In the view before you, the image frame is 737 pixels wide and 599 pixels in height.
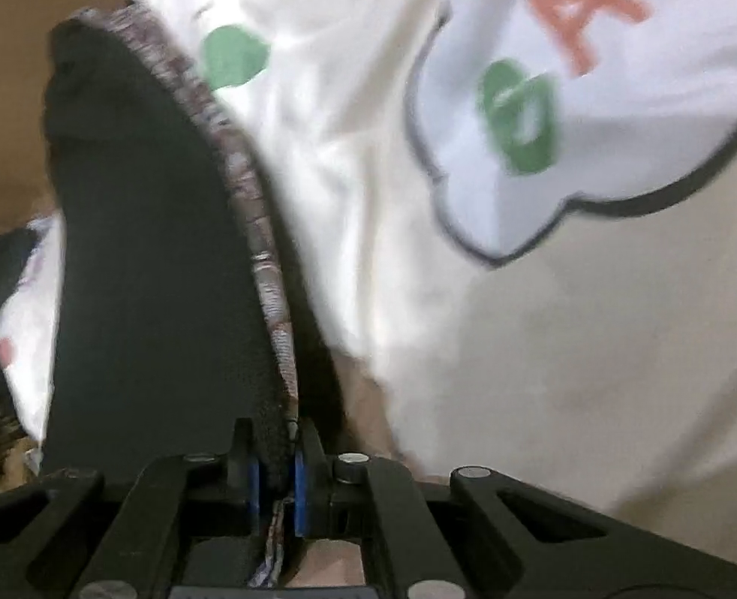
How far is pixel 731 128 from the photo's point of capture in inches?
3.80

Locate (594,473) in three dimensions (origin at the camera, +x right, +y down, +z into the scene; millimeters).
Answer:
(56, 41, 124)

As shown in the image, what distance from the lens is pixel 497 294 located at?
152mm

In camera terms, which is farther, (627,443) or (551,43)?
(551,43)

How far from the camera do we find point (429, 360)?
0.17m

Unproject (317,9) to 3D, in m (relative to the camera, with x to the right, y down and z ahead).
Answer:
(-0.018, -0.128, 0.223)

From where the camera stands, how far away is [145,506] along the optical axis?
0.07 meters

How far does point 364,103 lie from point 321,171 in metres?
0.03

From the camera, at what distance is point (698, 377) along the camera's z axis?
0.10 meters

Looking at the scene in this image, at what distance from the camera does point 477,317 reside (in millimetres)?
158

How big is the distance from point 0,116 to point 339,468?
2.686 ft

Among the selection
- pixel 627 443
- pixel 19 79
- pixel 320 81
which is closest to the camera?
pixel 627 443

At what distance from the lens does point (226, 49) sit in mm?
278

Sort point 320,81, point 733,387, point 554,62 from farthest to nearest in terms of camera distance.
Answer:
point 320,81, point 554,62, point 733,387

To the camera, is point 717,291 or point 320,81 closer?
point 717,291

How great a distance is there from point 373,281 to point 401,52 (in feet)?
0.27

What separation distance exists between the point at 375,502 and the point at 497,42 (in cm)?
14.3

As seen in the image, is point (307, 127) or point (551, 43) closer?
point (551, 43)

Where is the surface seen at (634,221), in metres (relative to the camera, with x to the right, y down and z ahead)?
(0.062, -0.017, 0.117)

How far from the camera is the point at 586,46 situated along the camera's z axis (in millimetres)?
132

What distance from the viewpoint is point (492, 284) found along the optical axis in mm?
154

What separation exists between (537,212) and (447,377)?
0.06 meters

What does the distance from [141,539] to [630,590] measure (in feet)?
0.21
